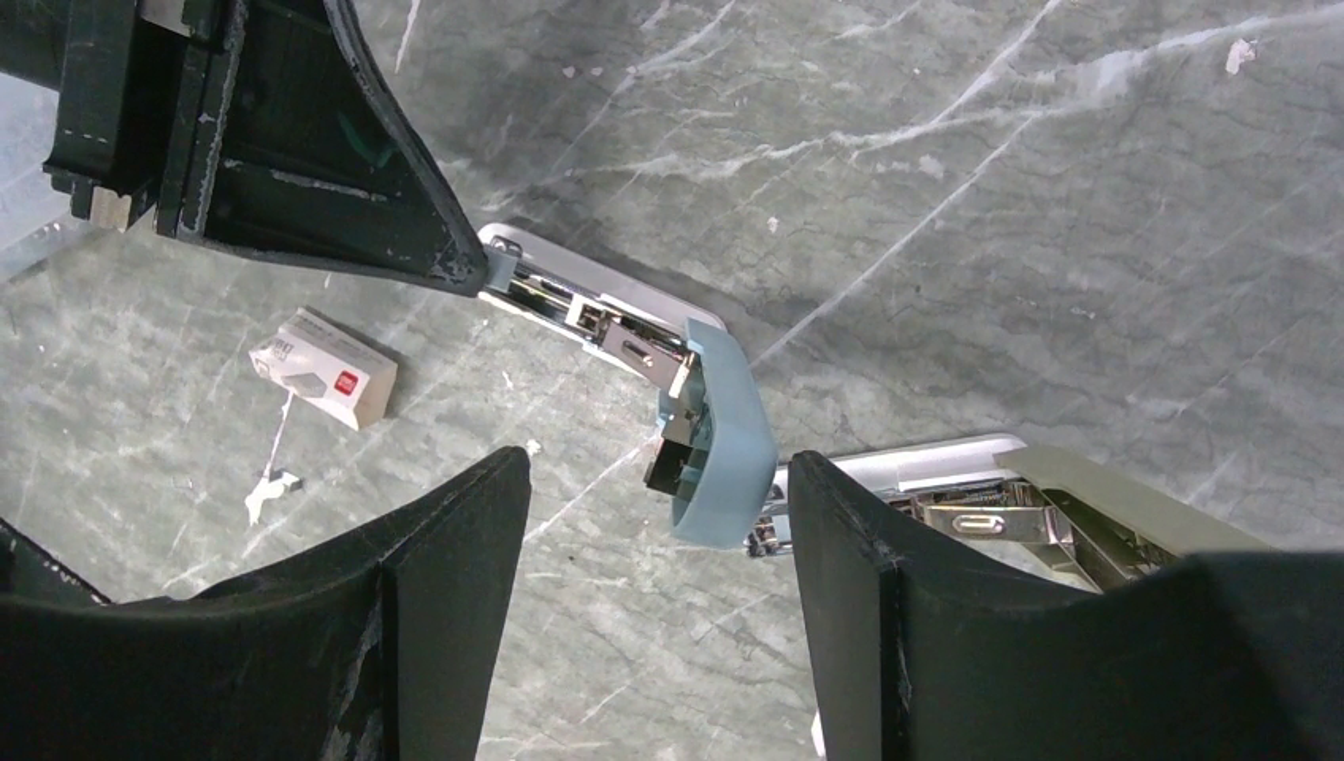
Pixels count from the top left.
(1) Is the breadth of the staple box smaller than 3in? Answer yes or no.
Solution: Yes
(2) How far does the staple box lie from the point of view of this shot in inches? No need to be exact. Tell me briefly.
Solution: The distance between the lens and the staple box is 11in.
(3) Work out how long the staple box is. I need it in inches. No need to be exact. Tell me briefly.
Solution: In the real world, the longest dimension of the staple box is about 2in.
